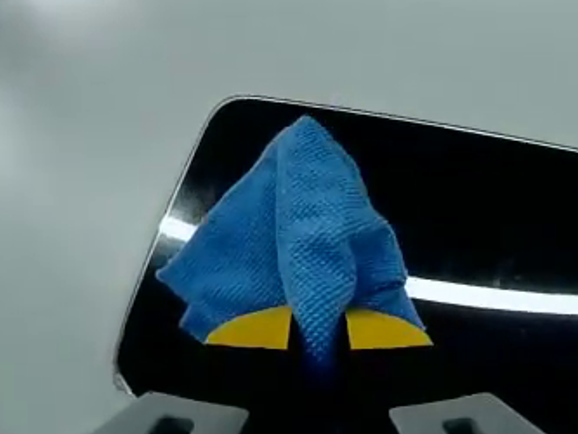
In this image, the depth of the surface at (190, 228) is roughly 6.6 inches.
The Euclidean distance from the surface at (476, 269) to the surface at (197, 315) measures 4.4 inches.
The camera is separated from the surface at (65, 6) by 11.9 inches.
